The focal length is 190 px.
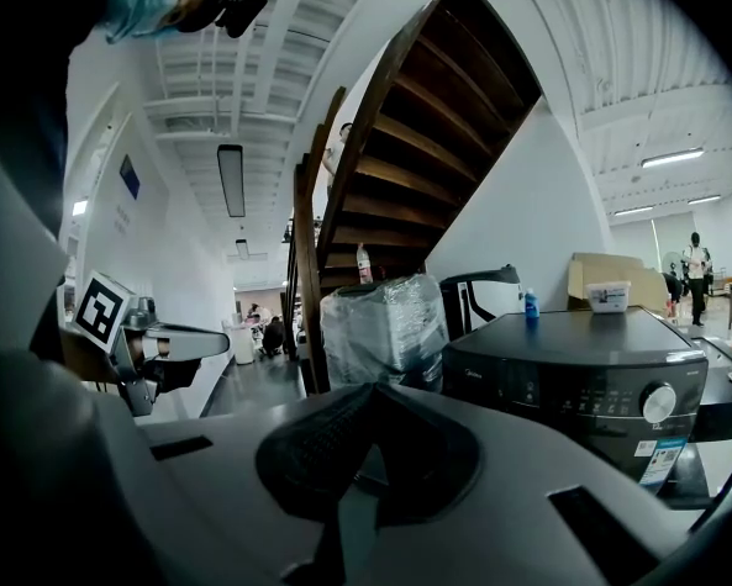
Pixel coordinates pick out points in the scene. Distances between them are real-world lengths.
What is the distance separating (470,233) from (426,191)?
2.169 ft

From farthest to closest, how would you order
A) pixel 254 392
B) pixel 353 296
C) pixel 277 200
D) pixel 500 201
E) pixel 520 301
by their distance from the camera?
pixel 277 200, pixel 254 392, pixel 500 201, pixel 520 301, pixel 353 296

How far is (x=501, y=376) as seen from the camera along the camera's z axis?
326 mm

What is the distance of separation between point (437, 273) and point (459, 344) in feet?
5.595

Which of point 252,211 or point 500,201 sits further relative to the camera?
point 252,211

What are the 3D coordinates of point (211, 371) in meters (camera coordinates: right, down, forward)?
(-2.136, 1.091, 2.065)

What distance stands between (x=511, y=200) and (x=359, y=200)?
1323 millimetres

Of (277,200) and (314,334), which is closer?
(314,334)

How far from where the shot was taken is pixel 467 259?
5.662ft

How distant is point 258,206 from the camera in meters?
2.572

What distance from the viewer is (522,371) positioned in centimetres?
28.7

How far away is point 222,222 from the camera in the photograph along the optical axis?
2718 millimetres

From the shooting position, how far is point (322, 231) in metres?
1.419

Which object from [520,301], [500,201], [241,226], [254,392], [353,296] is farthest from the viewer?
[241,226]

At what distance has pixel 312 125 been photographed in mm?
1166

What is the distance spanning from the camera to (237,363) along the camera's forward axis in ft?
10.688

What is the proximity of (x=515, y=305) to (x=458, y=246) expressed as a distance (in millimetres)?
911

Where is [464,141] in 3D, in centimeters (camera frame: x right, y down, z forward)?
(76.5, -119.5, 111.0)

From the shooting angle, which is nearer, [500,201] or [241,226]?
[500,201]

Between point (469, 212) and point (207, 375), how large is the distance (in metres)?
3.603

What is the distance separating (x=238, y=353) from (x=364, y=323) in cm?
369.4

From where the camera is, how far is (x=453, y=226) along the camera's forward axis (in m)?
1.784

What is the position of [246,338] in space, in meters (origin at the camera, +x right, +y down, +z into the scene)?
(-2.428, 0.926, 3.392)
